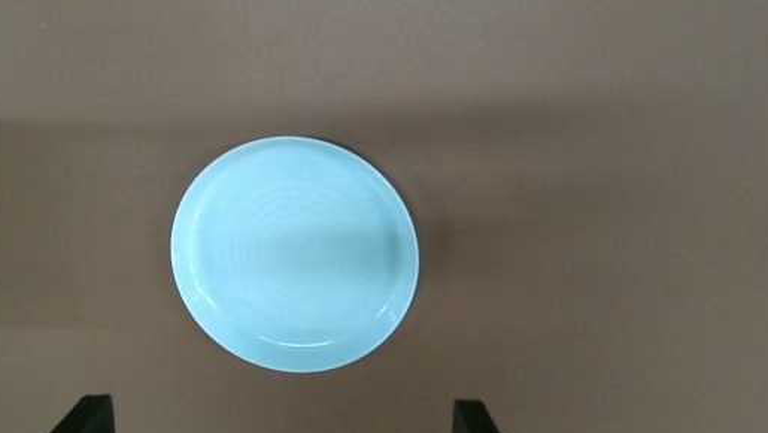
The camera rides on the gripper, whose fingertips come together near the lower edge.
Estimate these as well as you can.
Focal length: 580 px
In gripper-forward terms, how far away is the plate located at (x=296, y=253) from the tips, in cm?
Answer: 27 cm more.
